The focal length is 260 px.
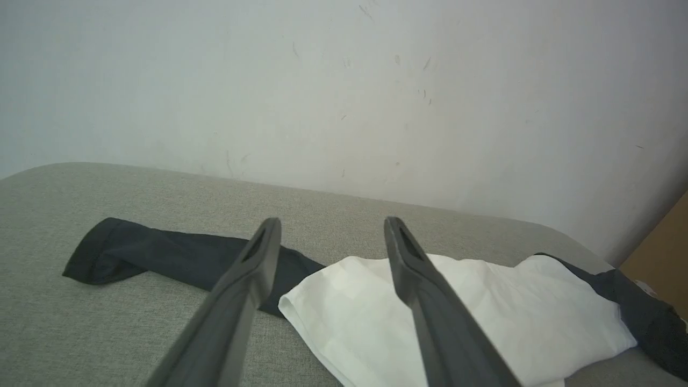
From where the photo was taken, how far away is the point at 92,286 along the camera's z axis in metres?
0.22

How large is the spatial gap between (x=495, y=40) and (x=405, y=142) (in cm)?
27.2

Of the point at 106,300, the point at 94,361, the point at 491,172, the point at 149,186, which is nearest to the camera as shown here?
the point at 94,361

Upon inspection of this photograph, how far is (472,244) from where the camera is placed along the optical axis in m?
0.42

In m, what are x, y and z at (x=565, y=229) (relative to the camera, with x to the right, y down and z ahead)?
(0.700, 0.131, 0.800)

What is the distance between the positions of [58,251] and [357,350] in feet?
0.97

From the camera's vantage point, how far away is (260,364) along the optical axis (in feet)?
0.64

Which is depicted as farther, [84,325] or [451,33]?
[451,33]

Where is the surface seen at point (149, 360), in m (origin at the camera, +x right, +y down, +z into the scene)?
(-0.136, 0.123, 0.181)

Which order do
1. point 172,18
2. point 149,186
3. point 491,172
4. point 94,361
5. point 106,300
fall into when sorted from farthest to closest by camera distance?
1. point 491,172
2. point 172,18
3. point 149,186
4. point 106,300
5. point 94,361

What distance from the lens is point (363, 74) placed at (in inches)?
20.94

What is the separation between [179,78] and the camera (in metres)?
0.50

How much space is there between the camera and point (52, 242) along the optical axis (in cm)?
24.9

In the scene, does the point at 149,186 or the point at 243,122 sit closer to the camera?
the point at 149,186

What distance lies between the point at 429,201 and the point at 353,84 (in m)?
0.35

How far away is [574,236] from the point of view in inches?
32.38

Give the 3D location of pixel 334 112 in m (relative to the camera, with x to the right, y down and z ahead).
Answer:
(-0.015, -0.159, 0.562)

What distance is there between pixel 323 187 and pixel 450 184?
32.4 cm

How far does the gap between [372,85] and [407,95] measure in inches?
3.12

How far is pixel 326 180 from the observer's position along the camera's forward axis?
0.64 m

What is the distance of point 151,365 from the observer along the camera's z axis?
179 mm

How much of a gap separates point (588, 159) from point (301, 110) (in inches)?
29.99

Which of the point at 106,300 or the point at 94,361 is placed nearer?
the point at 94,361
